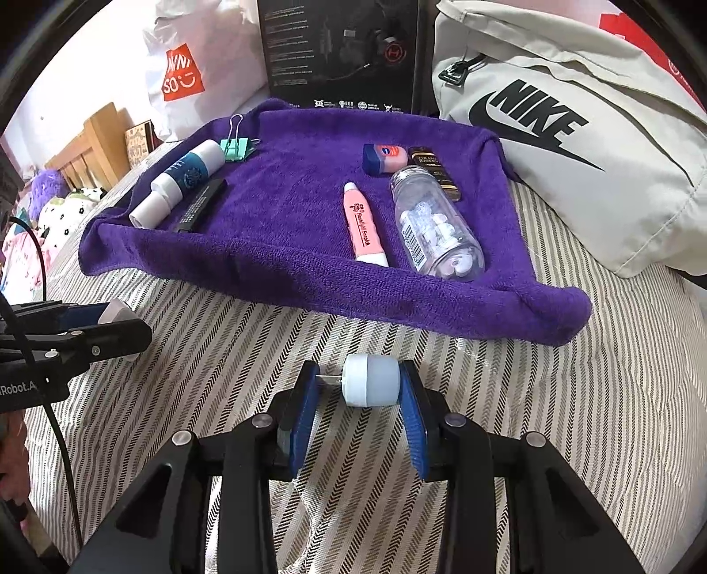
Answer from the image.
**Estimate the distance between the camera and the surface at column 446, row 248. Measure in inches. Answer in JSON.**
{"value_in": 4.8}

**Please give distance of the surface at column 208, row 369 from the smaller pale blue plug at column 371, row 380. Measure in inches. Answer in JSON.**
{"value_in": 3.5}

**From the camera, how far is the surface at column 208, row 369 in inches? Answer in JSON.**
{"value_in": 5.0}

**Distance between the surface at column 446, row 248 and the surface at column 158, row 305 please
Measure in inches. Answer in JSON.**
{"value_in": 7.2}

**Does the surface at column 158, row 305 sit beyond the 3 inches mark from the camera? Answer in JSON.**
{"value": true}

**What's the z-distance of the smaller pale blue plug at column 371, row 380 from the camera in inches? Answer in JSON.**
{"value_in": 4.1}

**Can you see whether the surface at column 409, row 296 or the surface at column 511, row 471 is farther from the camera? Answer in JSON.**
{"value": "surface at column 409, row 296"}

